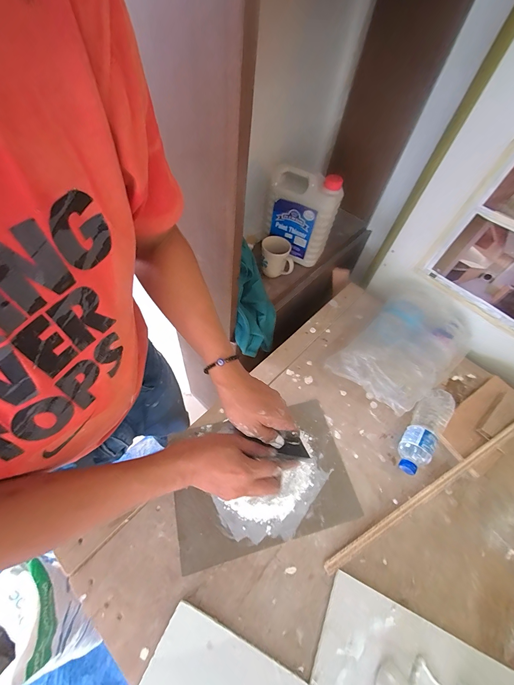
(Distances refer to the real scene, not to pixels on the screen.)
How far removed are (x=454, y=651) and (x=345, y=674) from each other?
0.173 metres

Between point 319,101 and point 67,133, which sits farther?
point 319,101

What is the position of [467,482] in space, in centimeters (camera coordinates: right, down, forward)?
(43.2, 28.7, 58.9)

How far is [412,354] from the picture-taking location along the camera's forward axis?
0.633m

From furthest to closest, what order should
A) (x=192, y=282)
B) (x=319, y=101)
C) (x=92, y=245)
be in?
(x=319, y=101) > (x=192, y=282) > (x=92, y=245)

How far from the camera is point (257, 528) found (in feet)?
1.687

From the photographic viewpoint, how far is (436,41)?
59.3 centimetres

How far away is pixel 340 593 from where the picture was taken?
1.542ft

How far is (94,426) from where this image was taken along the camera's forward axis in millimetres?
346

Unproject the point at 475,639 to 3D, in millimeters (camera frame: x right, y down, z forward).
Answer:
(347, 472, 456)

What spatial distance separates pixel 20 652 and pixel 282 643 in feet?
2.020

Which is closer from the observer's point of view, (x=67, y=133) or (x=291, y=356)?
(x=67, y=133)

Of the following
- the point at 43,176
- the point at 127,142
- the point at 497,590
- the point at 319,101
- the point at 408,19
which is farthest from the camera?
the point at 319,101

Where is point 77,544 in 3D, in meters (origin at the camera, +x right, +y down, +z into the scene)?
(-0.302, 0.340, 0.483)

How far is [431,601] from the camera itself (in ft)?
1.573

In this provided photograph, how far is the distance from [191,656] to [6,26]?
0.669m

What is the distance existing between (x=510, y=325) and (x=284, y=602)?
768 mm

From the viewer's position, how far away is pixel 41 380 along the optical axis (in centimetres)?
25.0

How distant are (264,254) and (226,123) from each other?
408 millimetres

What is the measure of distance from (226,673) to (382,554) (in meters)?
0.299

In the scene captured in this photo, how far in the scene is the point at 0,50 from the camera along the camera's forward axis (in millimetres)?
150

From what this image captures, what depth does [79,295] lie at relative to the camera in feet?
0.821

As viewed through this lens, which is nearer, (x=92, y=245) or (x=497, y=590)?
(x=92, y=245)
